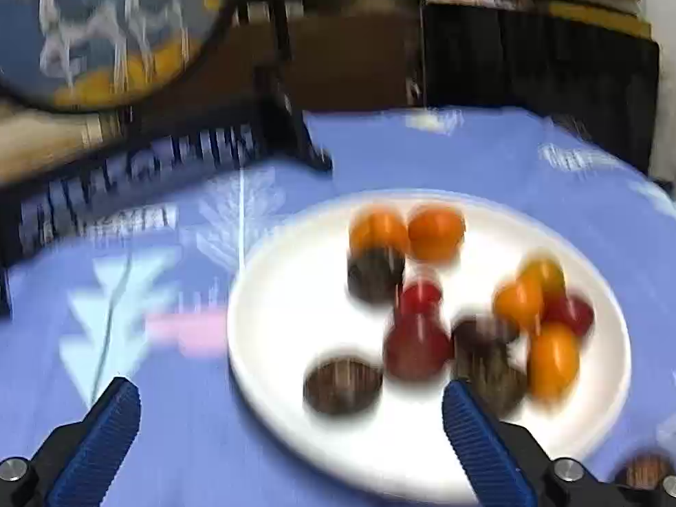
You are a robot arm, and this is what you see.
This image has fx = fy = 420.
**Question:** camera to the white plate at (293, 313) distance pls
In centimeters, please. Number only.
**Answer:** 27.8

**Question:** Width of the dark round fruit at (343, 384) please. In centimeters, please. Number only.
**Answer:** 4.0

**Question:** Is the dark round fruit at (343, 384) or is the small orange at (434, 230) the farther one from the camera?
**Answer:** small orange

